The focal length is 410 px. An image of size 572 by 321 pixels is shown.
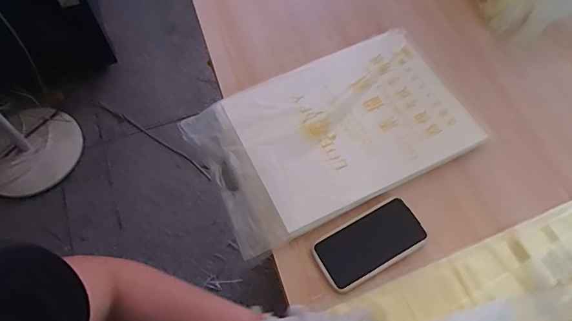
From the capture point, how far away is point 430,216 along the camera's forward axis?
0.632m

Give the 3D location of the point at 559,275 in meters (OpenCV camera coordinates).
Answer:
(0.396, 0.167, 0.600)

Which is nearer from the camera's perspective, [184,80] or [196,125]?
[196,125]

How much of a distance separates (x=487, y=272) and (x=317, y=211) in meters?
0.259

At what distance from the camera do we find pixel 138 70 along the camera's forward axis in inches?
67.73

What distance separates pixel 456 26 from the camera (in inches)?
32.60

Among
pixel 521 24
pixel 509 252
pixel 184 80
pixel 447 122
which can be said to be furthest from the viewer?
pixel 184 80

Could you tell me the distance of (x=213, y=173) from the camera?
681 millimetres

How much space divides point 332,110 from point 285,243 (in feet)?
0.784

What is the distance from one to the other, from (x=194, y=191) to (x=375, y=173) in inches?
38.45

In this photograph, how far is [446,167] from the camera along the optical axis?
2.204ft

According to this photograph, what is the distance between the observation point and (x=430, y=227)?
0.627 meters

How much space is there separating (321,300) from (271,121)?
29.5cm

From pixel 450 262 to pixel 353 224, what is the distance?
0.150 m

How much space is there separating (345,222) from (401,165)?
0.131m

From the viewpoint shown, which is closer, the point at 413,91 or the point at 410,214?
the point at 410,214

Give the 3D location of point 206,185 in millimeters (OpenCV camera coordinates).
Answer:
(-288, 92, 1494)

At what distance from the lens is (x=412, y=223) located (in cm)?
62.1

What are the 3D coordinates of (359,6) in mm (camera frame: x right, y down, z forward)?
(150, -315, 847)

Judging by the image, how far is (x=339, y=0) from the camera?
86.2cm

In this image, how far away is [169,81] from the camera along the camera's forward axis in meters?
1.733

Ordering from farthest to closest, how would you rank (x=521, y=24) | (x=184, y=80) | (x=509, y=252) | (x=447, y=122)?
(x=184, y=80) → (x=521, y=24) → (x=447, y=122) → (x=509, y=252)

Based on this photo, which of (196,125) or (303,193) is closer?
(303,193)
